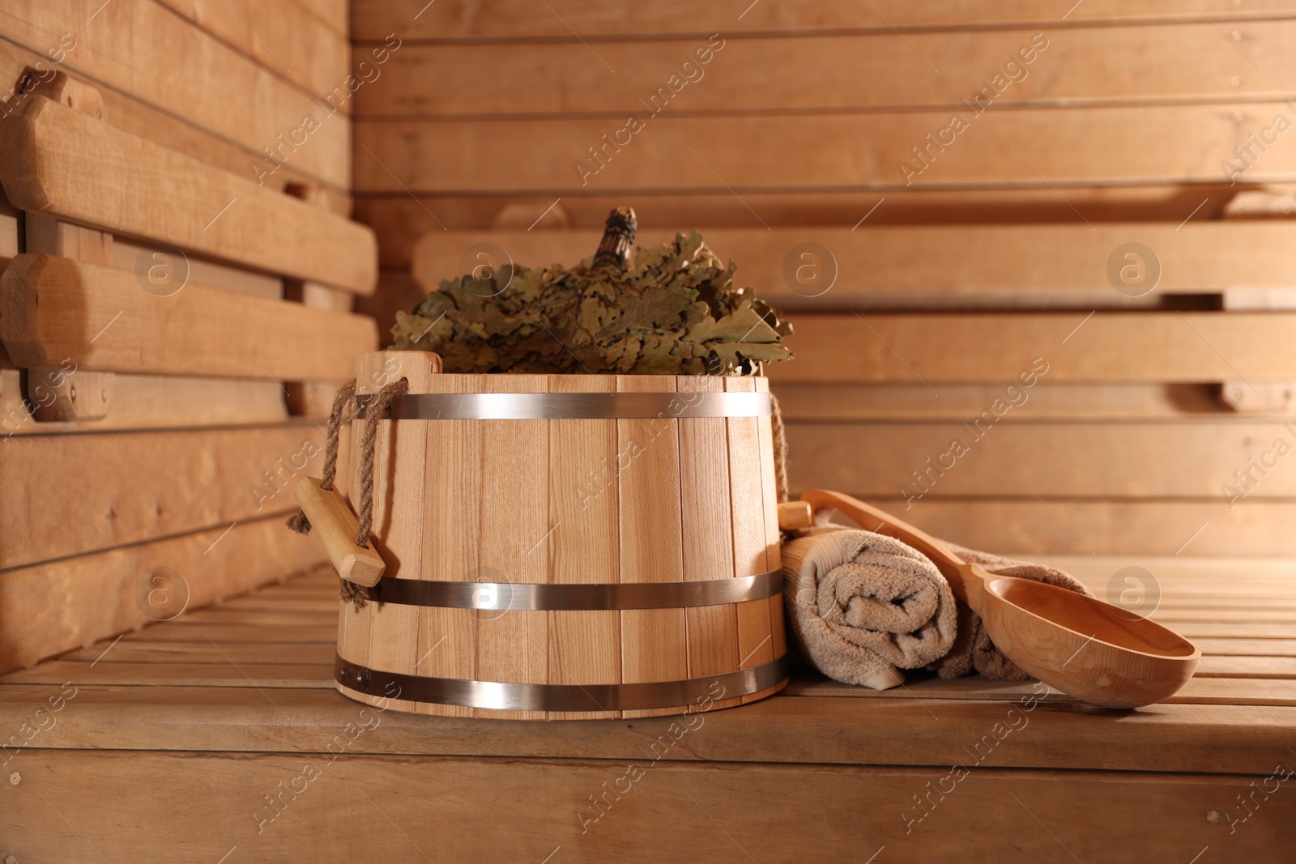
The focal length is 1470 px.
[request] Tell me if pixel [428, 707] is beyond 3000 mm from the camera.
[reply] No.
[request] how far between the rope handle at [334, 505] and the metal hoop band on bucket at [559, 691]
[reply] 225 mm.
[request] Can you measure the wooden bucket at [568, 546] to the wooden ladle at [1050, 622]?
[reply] 342 mm.
